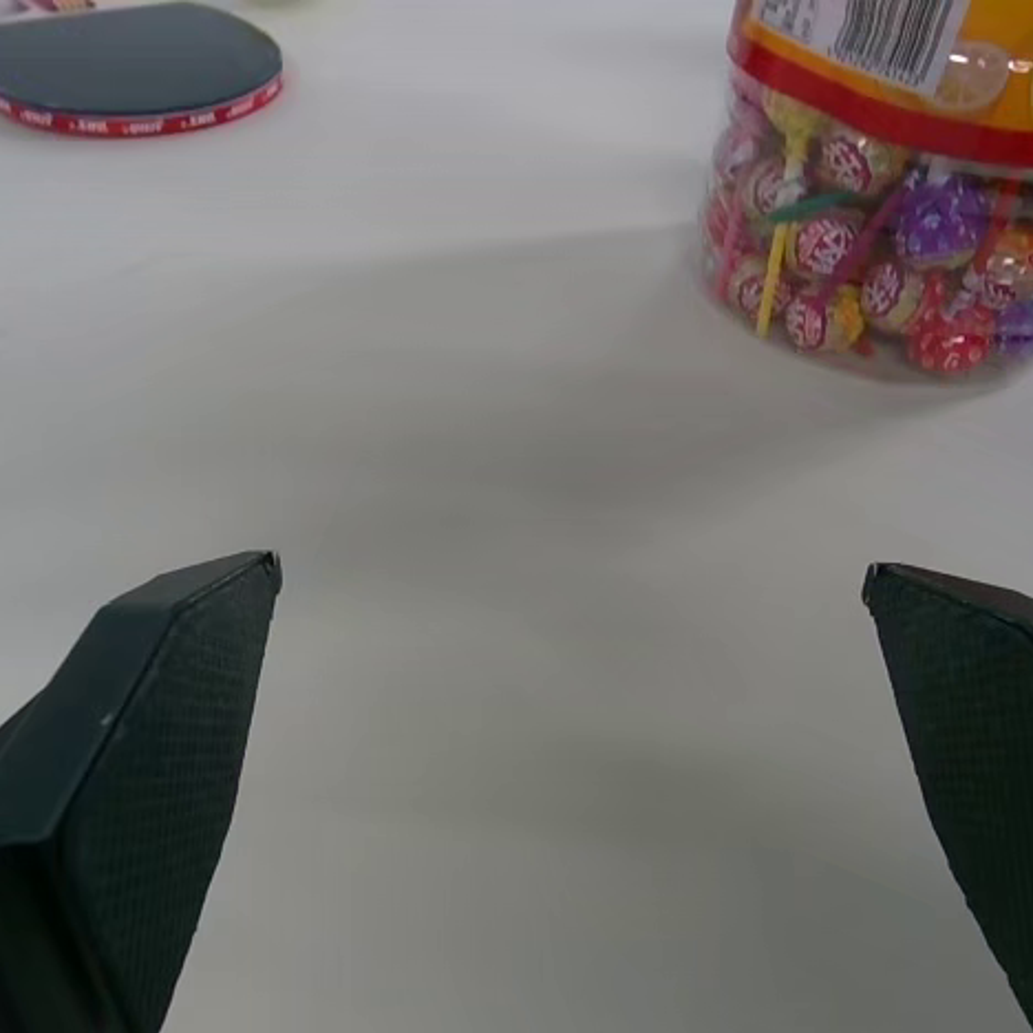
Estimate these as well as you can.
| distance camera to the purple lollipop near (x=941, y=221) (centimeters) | 23.4 |
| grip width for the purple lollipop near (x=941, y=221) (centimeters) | 2.3 |
